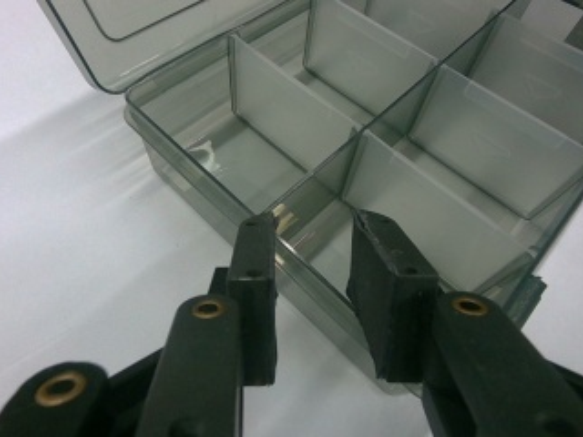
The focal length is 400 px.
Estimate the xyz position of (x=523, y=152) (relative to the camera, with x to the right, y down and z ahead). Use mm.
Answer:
(85, -24, 146)

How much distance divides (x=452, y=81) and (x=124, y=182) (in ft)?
0.442

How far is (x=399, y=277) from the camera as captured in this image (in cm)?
6.9

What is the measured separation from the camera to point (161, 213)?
0.156 metres

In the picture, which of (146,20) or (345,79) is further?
(345,79)

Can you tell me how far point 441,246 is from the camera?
127 mm

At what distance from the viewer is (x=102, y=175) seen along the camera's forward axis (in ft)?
0.533

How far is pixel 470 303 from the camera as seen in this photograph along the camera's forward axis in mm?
69

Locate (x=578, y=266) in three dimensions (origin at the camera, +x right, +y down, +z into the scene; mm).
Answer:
(114, 19, 159)

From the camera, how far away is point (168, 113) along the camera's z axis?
0.151 metres

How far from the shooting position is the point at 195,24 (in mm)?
145

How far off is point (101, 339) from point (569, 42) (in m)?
0.243

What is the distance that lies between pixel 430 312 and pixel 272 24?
138mm

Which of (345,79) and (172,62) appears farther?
(345,79)

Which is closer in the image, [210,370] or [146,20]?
[210,370]

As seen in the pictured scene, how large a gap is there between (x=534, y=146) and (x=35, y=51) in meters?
0.231

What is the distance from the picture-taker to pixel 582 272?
0.518 ft
